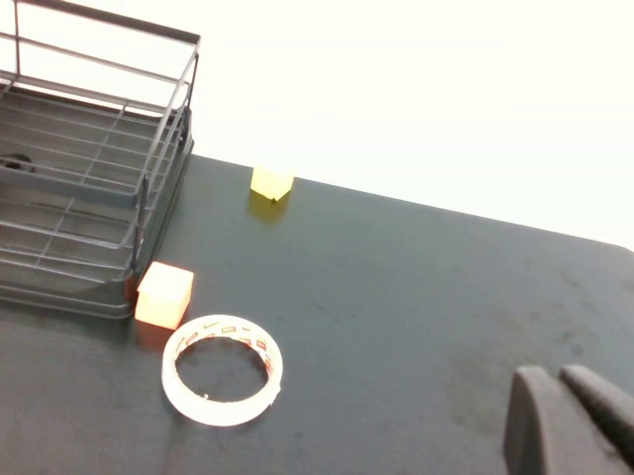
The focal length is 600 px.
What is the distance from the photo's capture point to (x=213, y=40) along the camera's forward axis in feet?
2.174

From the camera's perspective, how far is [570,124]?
718mm

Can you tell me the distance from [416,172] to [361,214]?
4.30 inches

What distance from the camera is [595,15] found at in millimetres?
630

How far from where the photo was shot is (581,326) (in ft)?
2.212

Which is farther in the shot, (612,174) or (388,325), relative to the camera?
(612,174)

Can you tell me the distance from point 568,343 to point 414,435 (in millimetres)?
240

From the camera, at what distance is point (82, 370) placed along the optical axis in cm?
46.7

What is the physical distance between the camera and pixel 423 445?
0.499 meters

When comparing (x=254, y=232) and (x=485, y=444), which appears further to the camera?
(x=254, y=232)

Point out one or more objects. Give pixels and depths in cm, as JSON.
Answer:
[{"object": "rack", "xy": [89, 189], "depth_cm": 41.9}]

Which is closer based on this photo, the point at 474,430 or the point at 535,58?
the point at 474,430

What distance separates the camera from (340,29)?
64.7 centimetres

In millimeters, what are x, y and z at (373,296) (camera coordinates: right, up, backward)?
(61, -47, -616)

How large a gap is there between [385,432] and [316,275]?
0.181m

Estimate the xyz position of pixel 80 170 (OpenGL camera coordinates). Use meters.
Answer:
(-0.239, 0.082, -0.618)

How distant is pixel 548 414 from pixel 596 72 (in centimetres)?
67.8

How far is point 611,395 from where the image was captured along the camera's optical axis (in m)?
0.102
